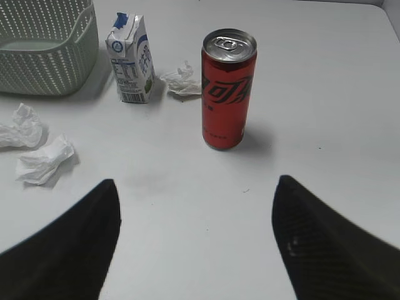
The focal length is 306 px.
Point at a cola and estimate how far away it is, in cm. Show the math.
Pixel: (226, 90)
Edge pixels: (201, 89), (250, 89)
Span in pixels = 250 - 201 = 49 px
True span: about 5.4 cm
Depth = focal length * true span / span in pixels = 306 * 5.4 / 49 = 33.7 cm
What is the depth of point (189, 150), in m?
0.401
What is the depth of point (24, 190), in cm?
36.9
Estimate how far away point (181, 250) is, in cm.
32.2
